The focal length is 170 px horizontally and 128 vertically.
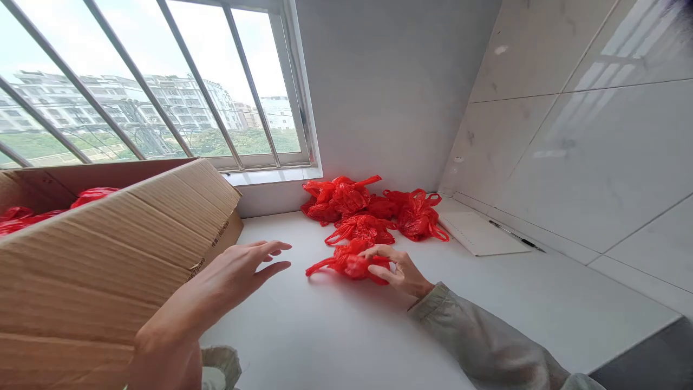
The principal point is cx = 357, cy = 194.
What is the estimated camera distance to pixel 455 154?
2.116 feet

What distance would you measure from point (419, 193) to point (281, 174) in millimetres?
538

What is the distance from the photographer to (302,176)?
0.692m

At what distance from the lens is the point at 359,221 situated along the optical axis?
1.562ft

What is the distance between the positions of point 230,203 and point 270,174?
1.018 ft

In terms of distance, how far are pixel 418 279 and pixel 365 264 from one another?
9.1 cm

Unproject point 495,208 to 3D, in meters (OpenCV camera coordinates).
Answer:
(0.477, 0.065, 0.590)

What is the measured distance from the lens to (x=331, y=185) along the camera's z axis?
0.542 meters

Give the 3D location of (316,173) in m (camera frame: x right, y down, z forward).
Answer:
(-0.161, -0.112, 0.669)

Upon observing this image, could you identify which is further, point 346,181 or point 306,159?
point 306,159

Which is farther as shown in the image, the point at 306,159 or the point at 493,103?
the point at 306,159

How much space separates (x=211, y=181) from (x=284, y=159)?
40.6cm

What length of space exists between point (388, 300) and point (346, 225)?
24.3 centimetres

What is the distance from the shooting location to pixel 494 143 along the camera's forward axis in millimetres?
530

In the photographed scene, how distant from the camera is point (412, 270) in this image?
282mm

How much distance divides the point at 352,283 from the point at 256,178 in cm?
60.8

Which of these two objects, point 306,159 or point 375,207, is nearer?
point 375,207

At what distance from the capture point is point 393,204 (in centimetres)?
57.0

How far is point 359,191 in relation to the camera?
512mm

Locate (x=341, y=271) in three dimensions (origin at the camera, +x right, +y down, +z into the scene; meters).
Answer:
(-0.030, 0.190, 0.320)

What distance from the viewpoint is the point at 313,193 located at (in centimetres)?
56.1
